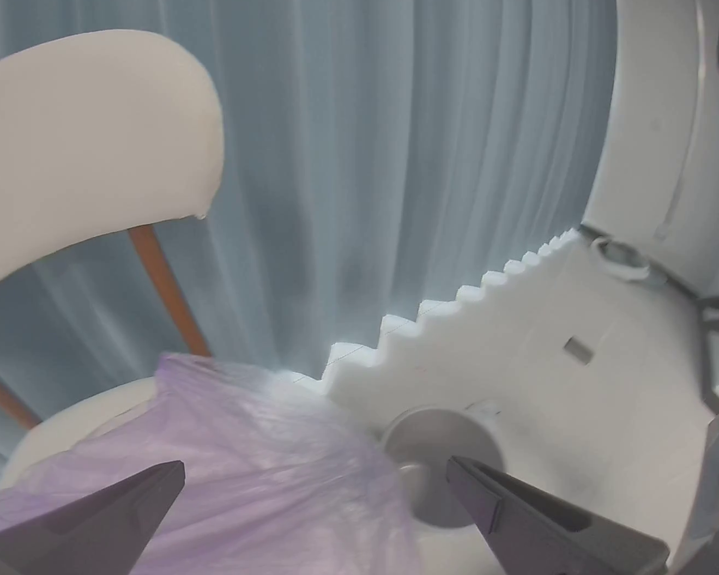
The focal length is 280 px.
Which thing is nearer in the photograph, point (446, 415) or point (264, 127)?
point (264, 127)

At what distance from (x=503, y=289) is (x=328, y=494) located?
1.28 meters

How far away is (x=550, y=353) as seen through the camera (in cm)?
93.7

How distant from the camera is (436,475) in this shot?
57.8cm

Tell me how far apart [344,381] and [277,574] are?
69.1 cm

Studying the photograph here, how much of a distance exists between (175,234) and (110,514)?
441mm

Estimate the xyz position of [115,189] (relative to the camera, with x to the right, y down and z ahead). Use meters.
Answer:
(-0.172, -0.079, 0.155)

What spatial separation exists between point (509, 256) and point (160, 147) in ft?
4.74

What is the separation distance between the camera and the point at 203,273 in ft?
1.42

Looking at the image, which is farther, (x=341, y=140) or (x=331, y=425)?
(x=341, y=140)

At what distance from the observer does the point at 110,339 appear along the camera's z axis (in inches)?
13.26

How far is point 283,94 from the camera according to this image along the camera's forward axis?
362 millimetres

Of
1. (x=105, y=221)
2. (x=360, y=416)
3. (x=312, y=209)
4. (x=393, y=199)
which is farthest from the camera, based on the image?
(x=360, y=416)

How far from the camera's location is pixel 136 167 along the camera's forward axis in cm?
14.7

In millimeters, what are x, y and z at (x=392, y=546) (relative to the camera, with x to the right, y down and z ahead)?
(33, 189, 160)

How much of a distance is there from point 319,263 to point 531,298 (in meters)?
1.08

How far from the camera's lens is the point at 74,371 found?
347 millimetres

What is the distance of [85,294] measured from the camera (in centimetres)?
28.0

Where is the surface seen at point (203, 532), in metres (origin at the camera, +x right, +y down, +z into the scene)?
(-0.108, 0.178, 0.138)

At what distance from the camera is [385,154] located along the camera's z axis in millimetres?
548

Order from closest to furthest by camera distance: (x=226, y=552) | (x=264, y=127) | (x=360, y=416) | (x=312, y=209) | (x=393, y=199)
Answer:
(x=226, y=552) < (x=264, y=127) < (x=312, y=209) < (x=393, y=199) < (x=360, y=416)

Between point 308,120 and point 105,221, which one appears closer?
point 105,221

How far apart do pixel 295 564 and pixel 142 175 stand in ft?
0.98
